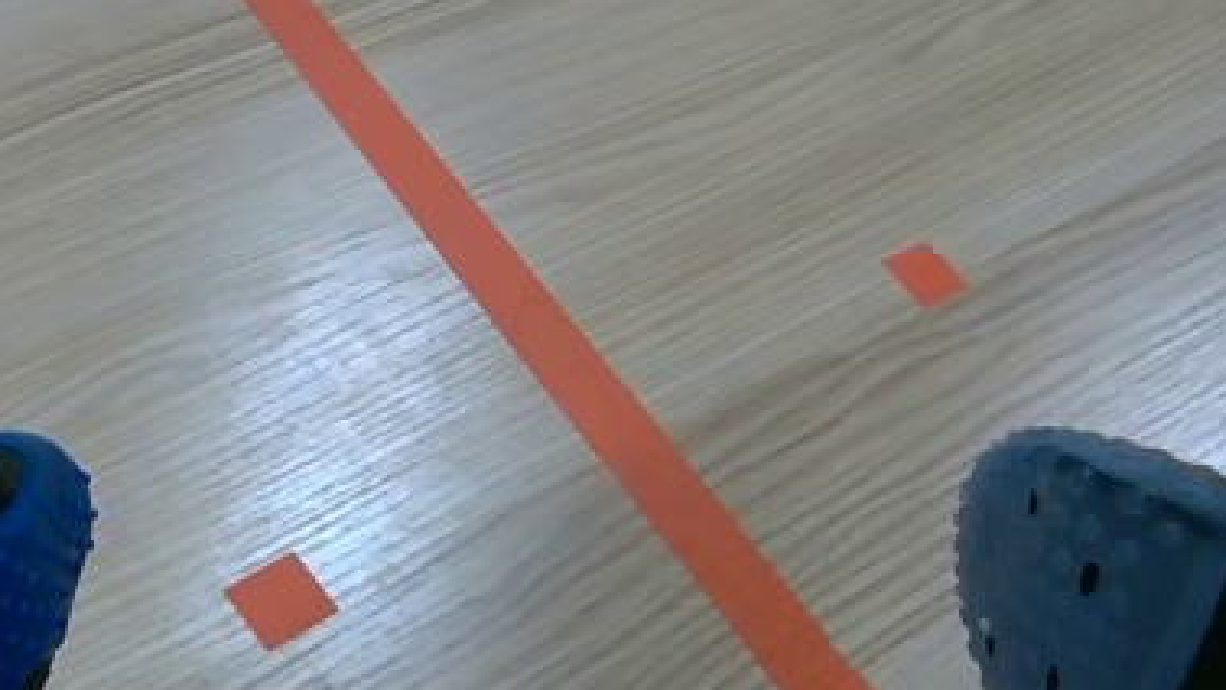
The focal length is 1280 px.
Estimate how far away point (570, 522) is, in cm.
32.4
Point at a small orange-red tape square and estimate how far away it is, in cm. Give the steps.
Location: (278, 593)
Opposite edges: (245, 624), (315, 577)
Apparent size = √((315 - 245)² + (624 - 577)²) = 84 px
True size ≈ 2.0 cm
Distance from the camera = focal length × true size / apparent size = 1280 × 2.0 / 84 = 30.5 cm
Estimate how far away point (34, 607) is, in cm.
10.8
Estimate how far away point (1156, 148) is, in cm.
41.7
